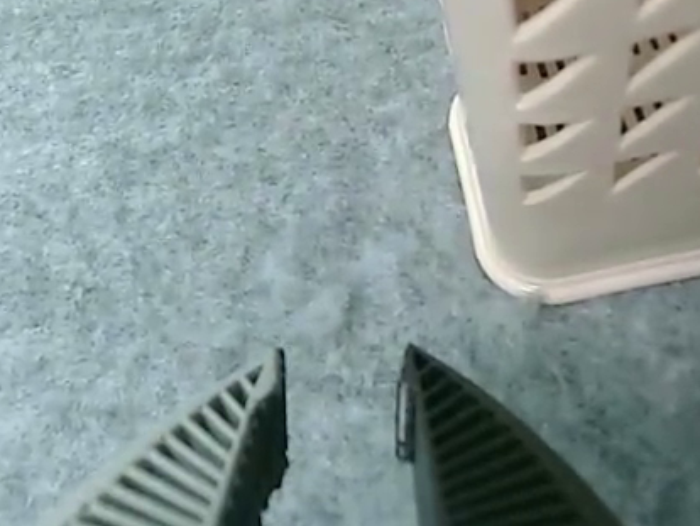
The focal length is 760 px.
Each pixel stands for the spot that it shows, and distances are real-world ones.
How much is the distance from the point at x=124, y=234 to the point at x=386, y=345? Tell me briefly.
Approximately 3.3 inches.

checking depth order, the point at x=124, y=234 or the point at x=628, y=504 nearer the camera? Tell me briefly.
Closer: the point at x=628, y=504

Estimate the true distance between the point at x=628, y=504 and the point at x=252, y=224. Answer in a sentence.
The distance is about 4.4 inches.

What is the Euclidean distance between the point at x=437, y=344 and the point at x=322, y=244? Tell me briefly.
roughly 1.6 inches

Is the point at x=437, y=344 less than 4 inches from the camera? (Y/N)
N

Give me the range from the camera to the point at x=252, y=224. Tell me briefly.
8.1 inches, roughly.

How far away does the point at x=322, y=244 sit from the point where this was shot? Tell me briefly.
7.8 inches.

